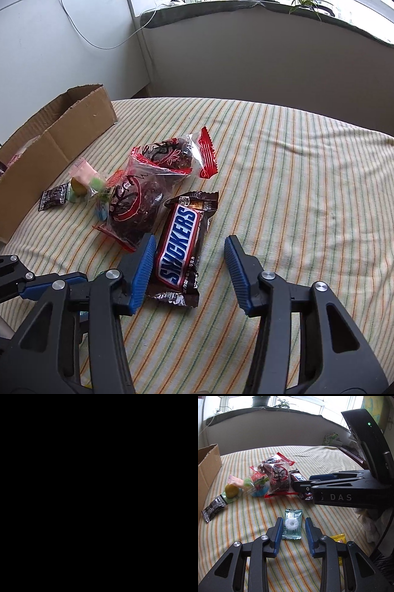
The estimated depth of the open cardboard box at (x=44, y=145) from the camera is 159 millimetres.
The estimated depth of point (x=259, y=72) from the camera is 507 millimetres.
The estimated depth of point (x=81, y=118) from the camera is 191 millimetres.
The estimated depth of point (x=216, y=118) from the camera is 216 millimetres.
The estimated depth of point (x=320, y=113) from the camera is 531 millimetres.
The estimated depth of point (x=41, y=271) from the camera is 121 millimetres.
